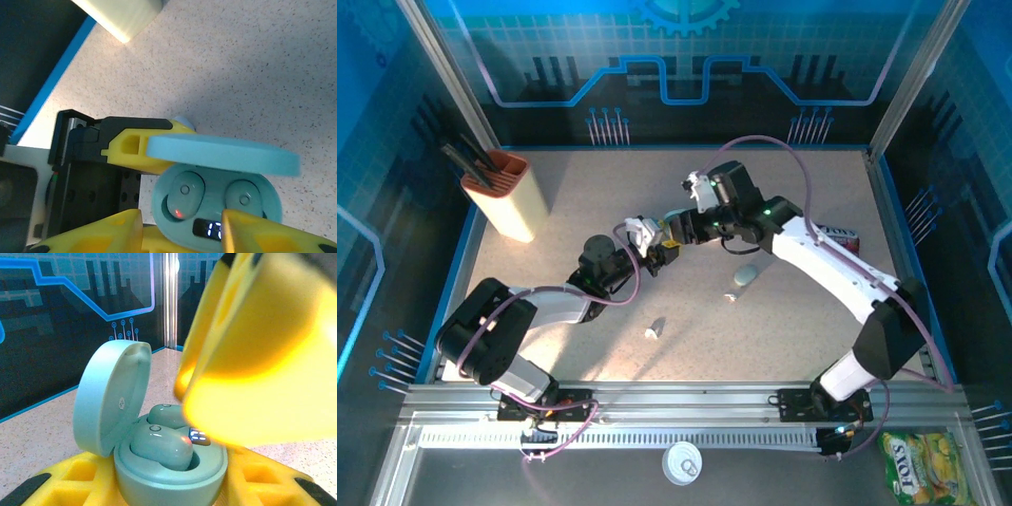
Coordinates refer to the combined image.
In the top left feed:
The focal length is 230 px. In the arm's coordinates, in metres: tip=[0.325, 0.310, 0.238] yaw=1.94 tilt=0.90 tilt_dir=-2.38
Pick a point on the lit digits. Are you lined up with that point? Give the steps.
Lit digits: at (210, 229)
Going straight down, the gripper lands at: (192, 220)
Error right in the image ≈ 0.007 m
Error up in the image ≈ -0.004 m
Image right, in the arm's axes = (cos(yaw), sin(yaw)) = (cos(1.94), sin(1.94)) = (-0.361, 0.933)
Image up, in the arm's axes = (-sin(yaw), cos(yaw)) = (-0.933, -0.361)
Move = error right × image right + error up × image up = 0.007 × (-0.361, 0.933) + (-0.004) × (-0.933, -0.361) = (0.001, 0.008) m
New position = tip + move = (0.325, 0.310) + (0.001, 0.008) = (0.326, 0.318) m
Length of the move = √(0.001² + 0.008²) = 0.008 m
Lined up (within 0.02 m)? 0.008 < 0.02, so yes
